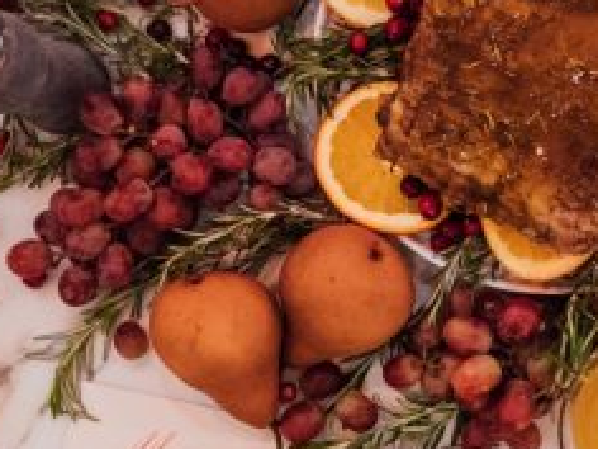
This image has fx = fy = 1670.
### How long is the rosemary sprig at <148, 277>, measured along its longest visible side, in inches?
5.9in

